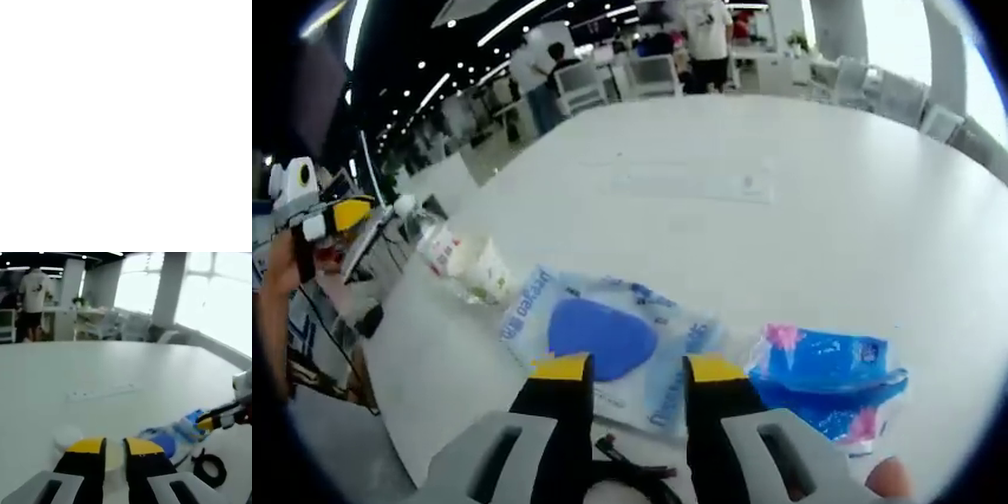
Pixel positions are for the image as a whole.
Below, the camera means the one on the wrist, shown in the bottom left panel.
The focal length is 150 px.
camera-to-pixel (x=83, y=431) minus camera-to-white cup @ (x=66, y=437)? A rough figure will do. 215 mm
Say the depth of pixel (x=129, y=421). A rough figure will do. 424 mm
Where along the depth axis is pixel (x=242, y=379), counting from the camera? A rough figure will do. 257 mm
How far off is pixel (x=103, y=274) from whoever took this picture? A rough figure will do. 4455 mm
